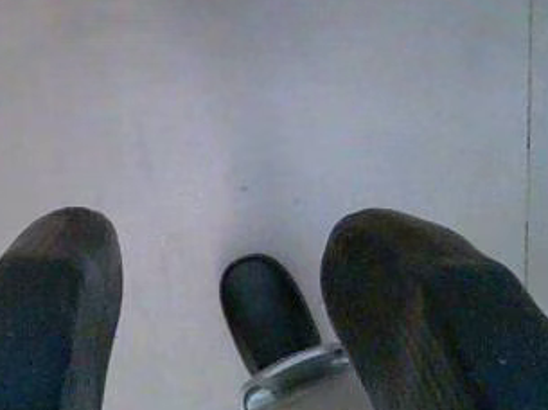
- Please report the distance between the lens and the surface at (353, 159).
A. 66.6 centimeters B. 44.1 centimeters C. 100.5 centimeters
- A
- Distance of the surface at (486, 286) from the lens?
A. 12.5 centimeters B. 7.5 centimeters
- B
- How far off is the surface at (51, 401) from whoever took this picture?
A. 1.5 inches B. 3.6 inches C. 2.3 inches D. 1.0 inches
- C
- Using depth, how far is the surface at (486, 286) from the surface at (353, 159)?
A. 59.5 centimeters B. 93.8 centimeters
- A
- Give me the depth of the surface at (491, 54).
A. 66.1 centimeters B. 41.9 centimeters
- A
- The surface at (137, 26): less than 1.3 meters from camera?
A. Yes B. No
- A
